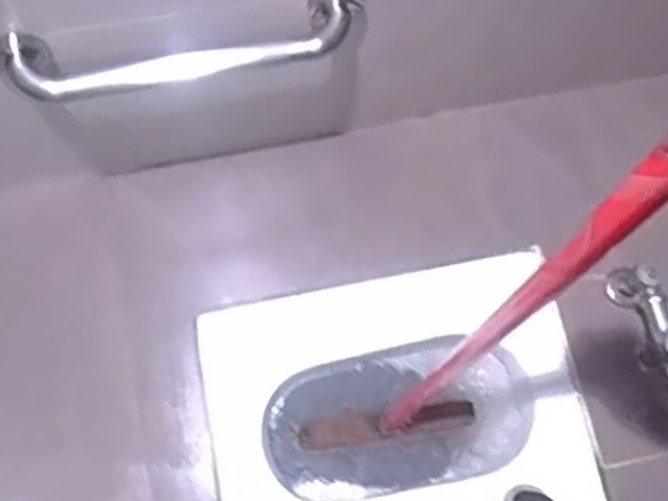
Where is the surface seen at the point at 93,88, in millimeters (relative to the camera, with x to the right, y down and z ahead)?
(-273, -185, 999)

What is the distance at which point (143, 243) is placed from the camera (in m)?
1.36

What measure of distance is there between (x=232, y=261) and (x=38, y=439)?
383 millimetres

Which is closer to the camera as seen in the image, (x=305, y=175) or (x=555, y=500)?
(x=555, y=500)

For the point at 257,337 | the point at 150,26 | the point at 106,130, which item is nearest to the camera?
the point at 150,26

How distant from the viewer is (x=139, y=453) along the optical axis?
1.29 m

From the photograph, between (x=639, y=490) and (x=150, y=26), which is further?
(x=639, y=490)

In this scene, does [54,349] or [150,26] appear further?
[54,349]

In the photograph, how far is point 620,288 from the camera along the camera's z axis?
4.431ft

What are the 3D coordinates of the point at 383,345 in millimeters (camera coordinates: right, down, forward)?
(77, 147, 1377)

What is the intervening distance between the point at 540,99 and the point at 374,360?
48.9cm

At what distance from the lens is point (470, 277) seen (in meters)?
1.38

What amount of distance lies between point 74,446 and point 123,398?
9.5 cm

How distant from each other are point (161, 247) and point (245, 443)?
1.069 ft

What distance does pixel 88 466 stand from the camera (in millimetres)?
1274

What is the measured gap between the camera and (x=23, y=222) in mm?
1340

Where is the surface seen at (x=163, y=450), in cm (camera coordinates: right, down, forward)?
(-24.9, 29.2, 129.5)

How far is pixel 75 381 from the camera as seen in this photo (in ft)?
4.30

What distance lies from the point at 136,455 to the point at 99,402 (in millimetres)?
95

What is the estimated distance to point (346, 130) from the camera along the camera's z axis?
141.5 centimetres

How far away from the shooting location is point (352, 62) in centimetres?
122.4

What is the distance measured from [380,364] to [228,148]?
416 mm

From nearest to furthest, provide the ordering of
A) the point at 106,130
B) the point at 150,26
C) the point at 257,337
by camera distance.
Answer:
1. the point at 150,26
2. the point at 106,130
3. the point at 257,337
